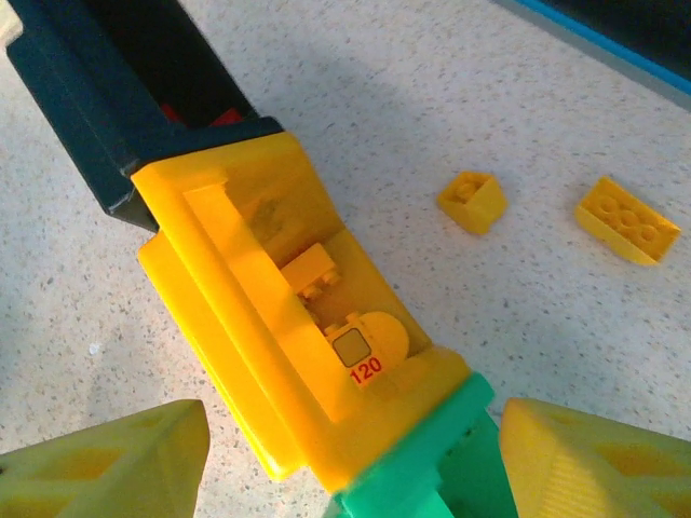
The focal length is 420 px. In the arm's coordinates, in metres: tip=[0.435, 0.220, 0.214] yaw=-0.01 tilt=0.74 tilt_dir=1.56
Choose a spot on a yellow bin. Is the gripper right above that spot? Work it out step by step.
Yellow bin: at (206, 221)
Spot straight below the gripper: (353, 410)
Gap right in the picture ≈ -0.049 m
Gap up in the picture ≈ 0.061 m
Picture right, in the arm's axes = (cos(yaw), sin(yaw)) = (cos(-0.01), sin(-0.01)) = (1.000, -0.010)
Picture up, in the arm's axes = (-sin(yaw), cos(yaw)) = (0.010, 1.000)
Move = gap right × picture right + gap up × picture up = -0.049 × (1.000, -0.010) + 0.061 × (0.010, 1.000) = (-0.048, 0.061) m
Goal = tip + move = (0.435, 0.220) + (-0.048, 0.061) = (0.387, 0.281) m
Length of the move = √((-0.048)² + 0.061²) = 0.078 m
Lined up (within 0.02 m)? 0.078 ≥ 0.02, so no
